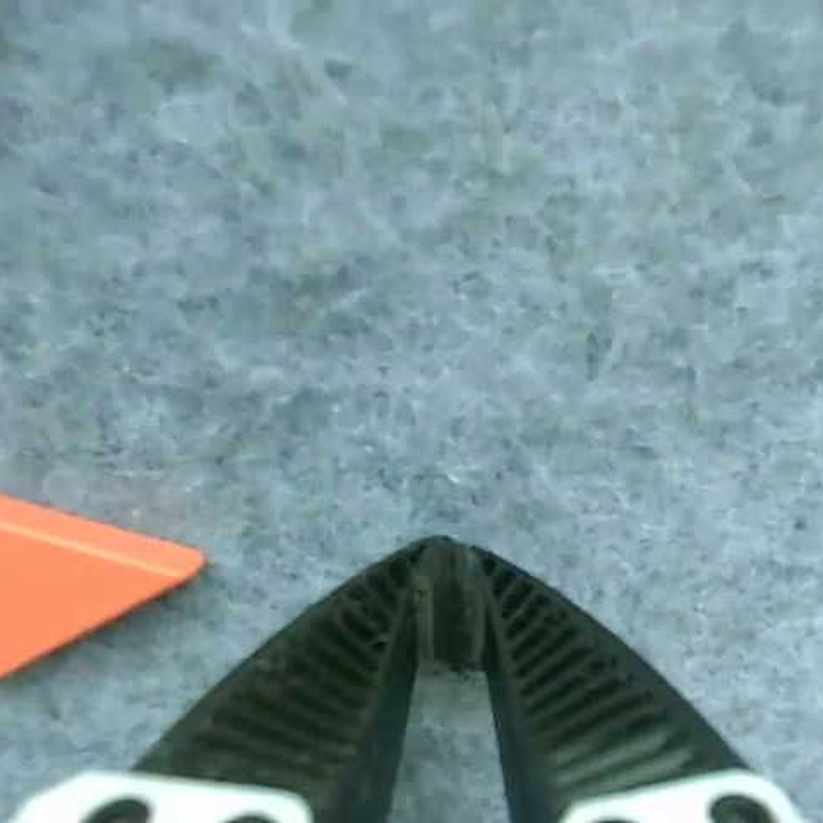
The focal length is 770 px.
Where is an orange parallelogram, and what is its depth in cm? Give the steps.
Position in the image: (35, 575)
Endpoints: (32, 661), (74, 514)
Apparent size = √((74 - 32)² + (661 - 514)²) = 153 px
Physical size ≈ 2.1 cm
Depth = focal length × physical size / apparent size = 770 × 2.1 / 153 = 10.6 cm
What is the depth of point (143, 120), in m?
0.104
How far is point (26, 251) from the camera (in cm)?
10.8
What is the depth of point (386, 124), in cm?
10.4
